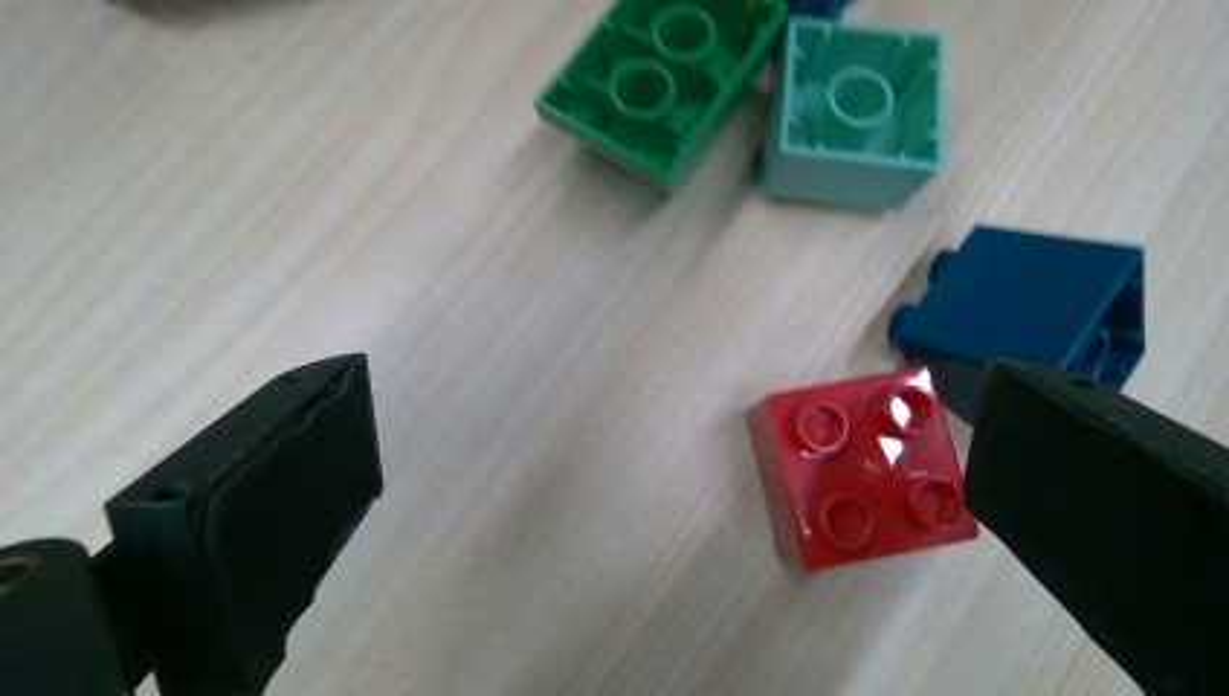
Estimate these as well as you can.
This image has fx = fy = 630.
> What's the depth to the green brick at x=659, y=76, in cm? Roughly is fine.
Depth: 13 centimeters.
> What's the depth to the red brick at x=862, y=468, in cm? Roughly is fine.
Depth: 11 centimeters.
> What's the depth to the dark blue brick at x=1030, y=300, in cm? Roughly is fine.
Depth: 11 centimeters.
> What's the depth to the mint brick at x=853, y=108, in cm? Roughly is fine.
Depth: 13 centimeters.
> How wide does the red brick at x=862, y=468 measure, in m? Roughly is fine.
Just about 0.03 meters.
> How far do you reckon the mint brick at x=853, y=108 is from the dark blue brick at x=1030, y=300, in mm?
That's roughly 53 millimeters.
